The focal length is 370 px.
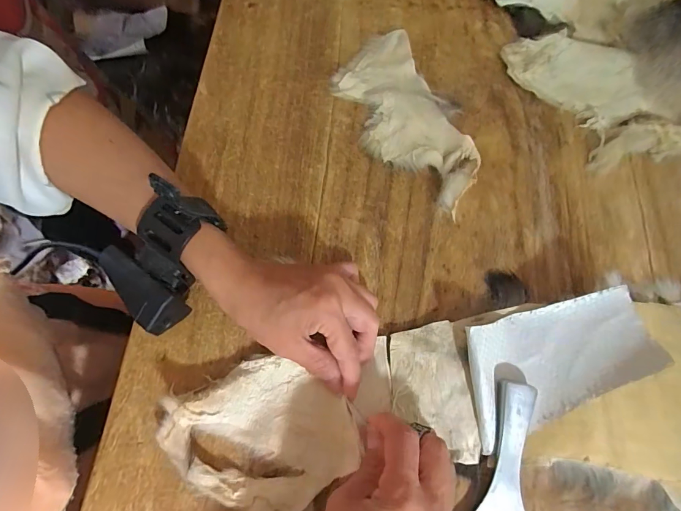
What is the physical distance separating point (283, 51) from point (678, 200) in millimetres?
417

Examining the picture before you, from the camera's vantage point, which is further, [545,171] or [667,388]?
[545,171]

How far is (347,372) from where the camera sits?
0.254 meters

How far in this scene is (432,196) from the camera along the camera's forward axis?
1.099 ft

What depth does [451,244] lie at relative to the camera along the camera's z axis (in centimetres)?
32.3

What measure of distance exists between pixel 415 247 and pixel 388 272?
0.107 feet

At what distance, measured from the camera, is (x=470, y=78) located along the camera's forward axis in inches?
15.13

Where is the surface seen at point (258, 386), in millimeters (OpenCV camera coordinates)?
(-58, 94, 265)

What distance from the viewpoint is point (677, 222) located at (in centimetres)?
35.6

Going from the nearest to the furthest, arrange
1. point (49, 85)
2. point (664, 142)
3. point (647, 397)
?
point (49, 85) < point (647, 397) < point (664, 142)

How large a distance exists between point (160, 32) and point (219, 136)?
114.0 centimetres

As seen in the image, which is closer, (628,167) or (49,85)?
(49,85)

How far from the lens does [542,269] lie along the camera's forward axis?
12.65 inches

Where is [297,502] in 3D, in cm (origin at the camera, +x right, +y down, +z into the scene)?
(-2.8, 16.2, 24.4)

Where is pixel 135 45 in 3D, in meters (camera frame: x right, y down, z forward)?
(-0.634, -0.647, 1.144)

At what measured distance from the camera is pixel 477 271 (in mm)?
318

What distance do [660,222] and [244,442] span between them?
418 mm

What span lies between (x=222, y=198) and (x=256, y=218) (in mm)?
35

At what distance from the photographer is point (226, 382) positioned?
0.851 ft

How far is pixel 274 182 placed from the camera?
33.0cm

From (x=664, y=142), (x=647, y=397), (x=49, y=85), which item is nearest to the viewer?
(x=49, y=85)

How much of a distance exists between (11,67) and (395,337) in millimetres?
308

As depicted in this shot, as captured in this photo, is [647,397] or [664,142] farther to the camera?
[664,142]
